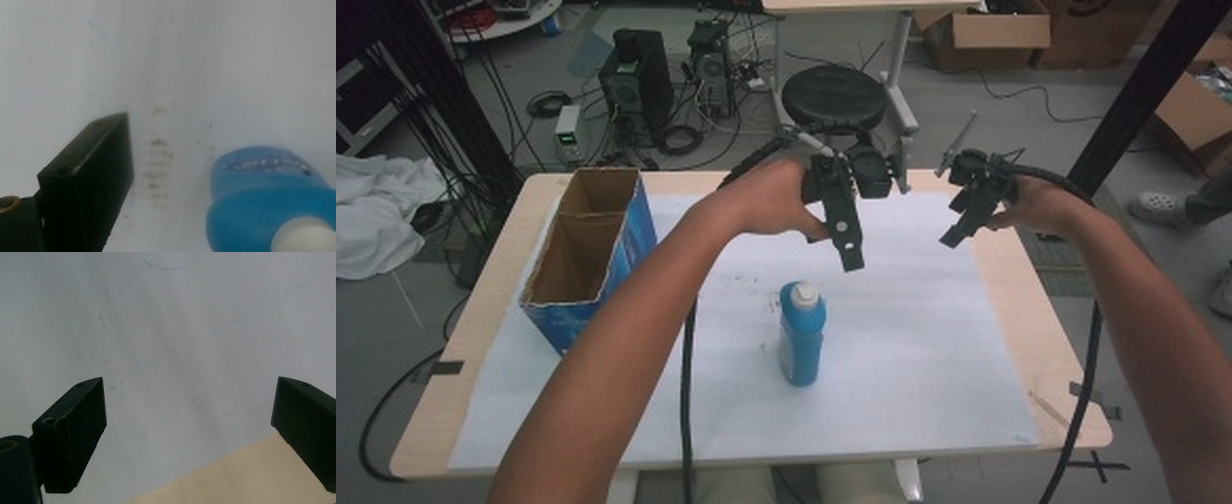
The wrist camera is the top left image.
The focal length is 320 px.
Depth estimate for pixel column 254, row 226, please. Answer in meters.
0.155 meters

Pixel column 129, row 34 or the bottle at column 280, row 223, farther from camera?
Pixel column 129, row 34

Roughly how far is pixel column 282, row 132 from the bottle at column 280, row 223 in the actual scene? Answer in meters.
0.178 meters

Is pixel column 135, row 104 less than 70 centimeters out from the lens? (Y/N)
Y

